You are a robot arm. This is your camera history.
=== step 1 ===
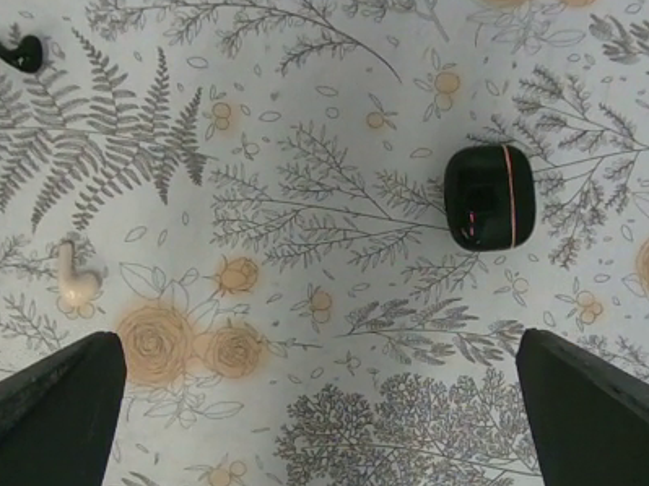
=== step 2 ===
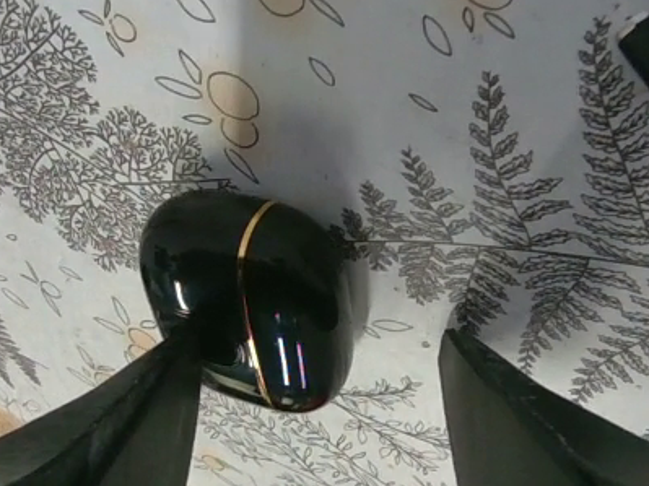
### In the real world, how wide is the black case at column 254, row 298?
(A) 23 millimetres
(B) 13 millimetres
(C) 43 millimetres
C

